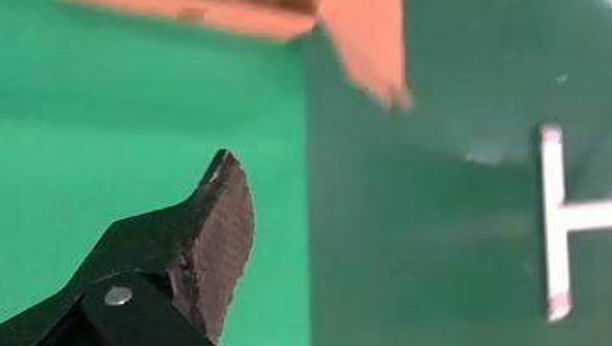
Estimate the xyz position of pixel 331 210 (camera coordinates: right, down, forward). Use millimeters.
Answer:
(23, 31, 628)

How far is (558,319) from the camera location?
775mm

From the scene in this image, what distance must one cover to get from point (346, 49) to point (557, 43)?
0.320 meters

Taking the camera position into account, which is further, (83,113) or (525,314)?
(525,314)

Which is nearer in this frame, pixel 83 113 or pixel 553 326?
pixel 83 113

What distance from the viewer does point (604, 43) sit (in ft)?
2.953

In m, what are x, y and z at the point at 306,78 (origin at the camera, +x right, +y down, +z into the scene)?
(0.002, -0.081, 0.632)

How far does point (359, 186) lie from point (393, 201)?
4.0 centimetres

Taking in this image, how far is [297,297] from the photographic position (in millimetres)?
599

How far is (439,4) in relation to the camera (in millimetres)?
735

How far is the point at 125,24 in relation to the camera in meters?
0.549

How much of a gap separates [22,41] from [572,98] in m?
0.600

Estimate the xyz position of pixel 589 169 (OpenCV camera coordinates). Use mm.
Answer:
(339, -3, 844)

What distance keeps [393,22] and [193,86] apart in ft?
0.721

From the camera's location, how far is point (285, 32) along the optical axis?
605mm

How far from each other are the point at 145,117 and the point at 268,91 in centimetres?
10.5

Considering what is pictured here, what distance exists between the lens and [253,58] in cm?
60.5

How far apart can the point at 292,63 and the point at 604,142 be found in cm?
45.6

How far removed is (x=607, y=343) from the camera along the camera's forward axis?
818 mm

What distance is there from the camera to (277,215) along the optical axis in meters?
0.598
